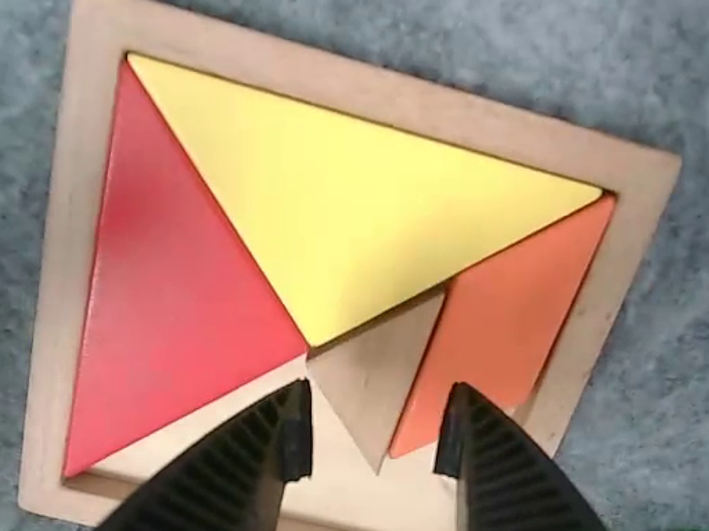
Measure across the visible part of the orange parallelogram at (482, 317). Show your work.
True size ~ 2.6 cm
Edges: (445, 301), (551, 349)
Apparent size = sqrt((551 - 445)**2 + (349 - 301)**2) = 116 px
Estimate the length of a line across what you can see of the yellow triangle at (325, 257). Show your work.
True size ~ 4.7 cm
Edges: (303, 335), (365, 122)
Apparent size = sqrt((365 - 303)**2 + (335 - 122)**2) = 222 px
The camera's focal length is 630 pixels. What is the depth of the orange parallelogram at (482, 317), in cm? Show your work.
Distance = focal length * true size / apparent size = 630 * 2.6 / 116 = 14.1 cm
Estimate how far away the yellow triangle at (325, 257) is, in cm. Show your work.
Distance = focal length * true size / apparent size = 630 * 4.7 / 222 = 13.3 cm
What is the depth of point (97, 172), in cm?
12.9
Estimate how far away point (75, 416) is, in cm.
14.8
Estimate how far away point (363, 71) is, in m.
0.122
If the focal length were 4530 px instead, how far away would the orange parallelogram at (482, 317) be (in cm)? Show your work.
Distance = focal length * true size / apparent size = 4530 * 2.6 / 116 = 101.5 cm
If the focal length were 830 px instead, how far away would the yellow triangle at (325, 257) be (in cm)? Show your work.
Distance = focal length * true size / apparent size = 830 * 4.7 / 222 = 17.6 cm
